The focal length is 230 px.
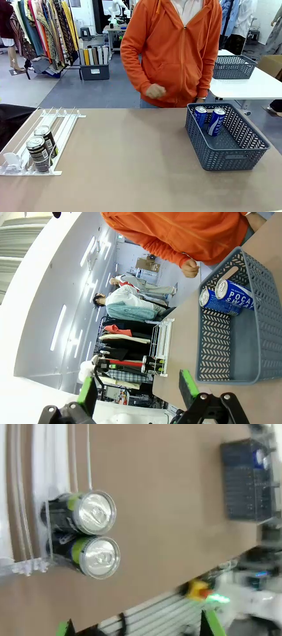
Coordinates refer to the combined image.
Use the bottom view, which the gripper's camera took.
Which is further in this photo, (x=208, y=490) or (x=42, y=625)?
(x=208, y=490)

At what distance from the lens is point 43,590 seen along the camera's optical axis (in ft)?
1.247

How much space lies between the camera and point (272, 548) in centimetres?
254.5

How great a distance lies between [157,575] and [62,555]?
1.010 ft

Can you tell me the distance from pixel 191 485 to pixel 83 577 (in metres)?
0.403

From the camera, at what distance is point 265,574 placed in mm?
2575

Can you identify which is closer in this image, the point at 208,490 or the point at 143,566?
the point at 143,566

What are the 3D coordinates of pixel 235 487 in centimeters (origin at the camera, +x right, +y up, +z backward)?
(32.6, 15.0, -75.4)

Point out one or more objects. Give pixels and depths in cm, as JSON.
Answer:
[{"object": "dark cans", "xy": [63, 513], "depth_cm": 28.4}]

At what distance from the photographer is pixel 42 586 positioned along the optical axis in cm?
38.0

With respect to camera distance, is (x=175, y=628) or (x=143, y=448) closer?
(x=143, y=448)

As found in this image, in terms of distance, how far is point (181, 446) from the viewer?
617 millimetres

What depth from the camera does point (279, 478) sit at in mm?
2040

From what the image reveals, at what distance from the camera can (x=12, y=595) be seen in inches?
13.49

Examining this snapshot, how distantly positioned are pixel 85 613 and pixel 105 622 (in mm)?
220

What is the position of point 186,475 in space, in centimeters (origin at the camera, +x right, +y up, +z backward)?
(12.7, 15.3, -63.6)

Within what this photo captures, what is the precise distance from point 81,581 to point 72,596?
0.033 m

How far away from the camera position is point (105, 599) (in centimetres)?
47.0
